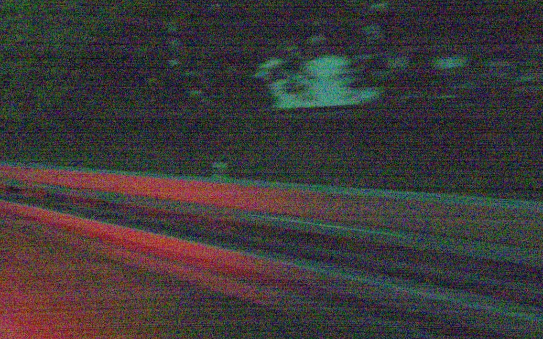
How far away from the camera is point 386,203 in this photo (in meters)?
13.8

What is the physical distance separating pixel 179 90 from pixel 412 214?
20445mm

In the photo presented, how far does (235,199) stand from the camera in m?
15.1

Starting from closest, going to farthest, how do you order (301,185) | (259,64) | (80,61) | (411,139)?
(411,139)
(301,185)
(259,64)
(80,61)

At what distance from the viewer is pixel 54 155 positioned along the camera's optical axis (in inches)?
1480

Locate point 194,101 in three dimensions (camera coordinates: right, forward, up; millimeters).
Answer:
(-4315, 26607, 3717)

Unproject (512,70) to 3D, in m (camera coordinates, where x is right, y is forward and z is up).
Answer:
(8.58, 16.62, 3.41)

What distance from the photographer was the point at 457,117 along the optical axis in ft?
54.6

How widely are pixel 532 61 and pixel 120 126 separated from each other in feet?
80.8

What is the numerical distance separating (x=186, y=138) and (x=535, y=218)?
19.6 m

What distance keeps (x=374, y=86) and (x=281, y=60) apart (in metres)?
8.59

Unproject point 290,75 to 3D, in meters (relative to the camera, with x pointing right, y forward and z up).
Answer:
(0.91, 22.78, 4.44)

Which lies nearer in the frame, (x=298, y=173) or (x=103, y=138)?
(x=298, y=173)

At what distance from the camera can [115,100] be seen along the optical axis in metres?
32.7

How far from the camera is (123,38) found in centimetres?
2477

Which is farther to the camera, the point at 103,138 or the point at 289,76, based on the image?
the point at 103,138

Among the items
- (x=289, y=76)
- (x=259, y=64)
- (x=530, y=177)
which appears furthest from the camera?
(x=259, y=64)

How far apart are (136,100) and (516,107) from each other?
2147 cm

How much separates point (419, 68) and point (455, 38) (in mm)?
3402

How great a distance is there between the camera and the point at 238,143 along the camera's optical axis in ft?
77.4

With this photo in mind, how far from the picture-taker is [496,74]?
15669 millimetres

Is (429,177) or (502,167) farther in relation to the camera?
(429,177)

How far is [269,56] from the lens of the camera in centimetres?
2609
